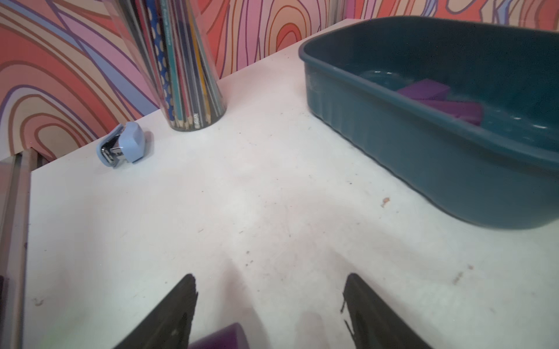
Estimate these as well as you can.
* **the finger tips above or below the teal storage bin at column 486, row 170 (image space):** Below.
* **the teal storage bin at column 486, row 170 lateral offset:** 4.5in right.
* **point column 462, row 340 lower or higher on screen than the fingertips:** Lower.
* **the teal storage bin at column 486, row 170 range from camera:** 4.0in.
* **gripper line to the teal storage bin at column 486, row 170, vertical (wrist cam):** 1.7in up.
